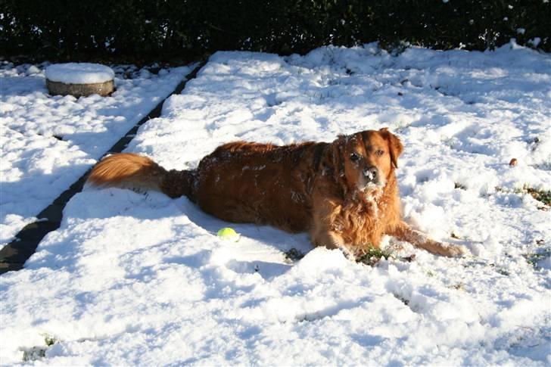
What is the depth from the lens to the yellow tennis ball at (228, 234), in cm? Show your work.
Edge pixels: (217, 232), (239, 235)
Physical size across the line of sight ≈ 15.3 cm
Apparent size = √((239 − 217)² + (235 − 232)²) = 22 px
Focal length ≈ 620 px
Depth = focal length × physical size / apparent size = 620 × 15.3 / 22 = 431.2 cm
